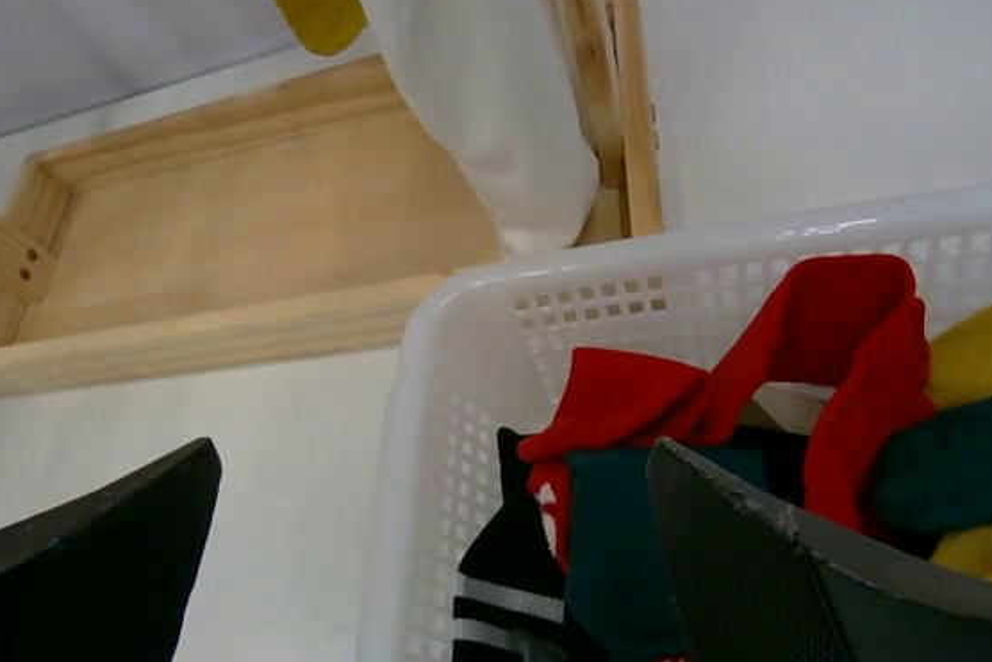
Prompt: Would a move to the left bring the gripper in line with the red sock?
(1) Yes
(2) No
Response: 2

Prompt: If we only count the gripper's forward direction, how far is the red sock from the fingertips?
(1) 6 centimeters
(2) 12 centimeters
Response: 2

Prompt: Should the jaws be shifted right to match up with the white perforated plastic basket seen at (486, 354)?
(1) Yes
(2) No
Response: 1

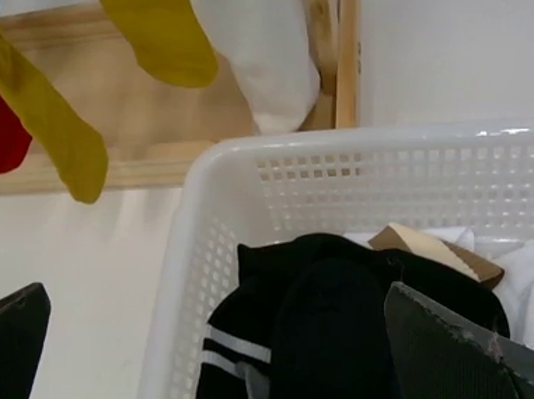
Prompt: Would a move to the left bring the gripper in line with the white basket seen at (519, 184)?
(1) Yes
(2) No
Response: 2

Prompt: If we only count the gripper's forward direction, how far is the white basket from the fingertips?
(1) 18 centimeters
(2) 10 centimeters
Response: 1

